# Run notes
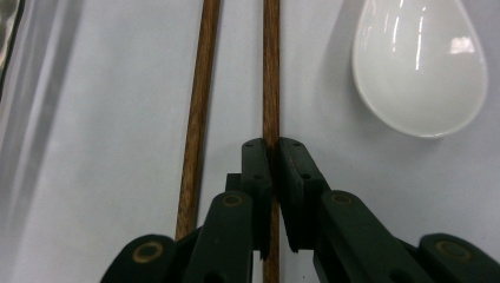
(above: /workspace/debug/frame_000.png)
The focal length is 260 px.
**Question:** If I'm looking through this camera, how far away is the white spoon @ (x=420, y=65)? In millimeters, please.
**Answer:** 96 mm

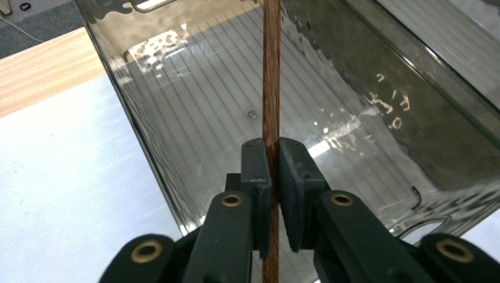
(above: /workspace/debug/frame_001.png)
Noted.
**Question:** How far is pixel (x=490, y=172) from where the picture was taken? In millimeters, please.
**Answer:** 140 mm

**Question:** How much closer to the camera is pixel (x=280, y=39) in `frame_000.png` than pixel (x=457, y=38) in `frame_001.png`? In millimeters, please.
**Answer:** 140 mm

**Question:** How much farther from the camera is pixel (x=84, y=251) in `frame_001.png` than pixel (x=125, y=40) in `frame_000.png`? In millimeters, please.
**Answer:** 71 mm

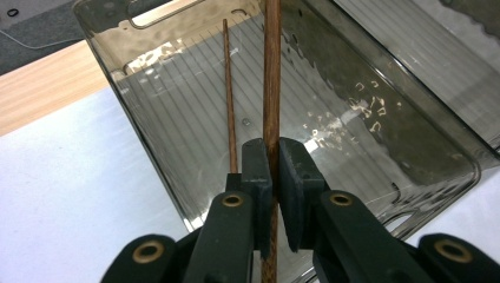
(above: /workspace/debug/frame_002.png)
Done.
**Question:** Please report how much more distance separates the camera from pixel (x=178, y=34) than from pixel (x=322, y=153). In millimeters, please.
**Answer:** 49 mm

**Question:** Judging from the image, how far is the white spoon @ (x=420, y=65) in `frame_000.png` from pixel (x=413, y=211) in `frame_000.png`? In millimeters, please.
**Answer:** 60 mm

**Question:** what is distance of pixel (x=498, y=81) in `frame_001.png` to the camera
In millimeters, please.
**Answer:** 226 mm

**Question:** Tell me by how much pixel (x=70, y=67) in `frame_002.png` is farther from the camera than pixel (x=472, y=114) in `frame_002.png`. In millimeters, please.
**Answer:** 48 mm

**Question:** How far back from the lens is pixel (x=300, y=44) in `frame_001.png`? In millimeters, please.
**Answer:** 239 mm

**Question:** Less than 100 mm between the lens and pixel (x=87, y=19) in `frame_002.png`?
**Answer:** nope

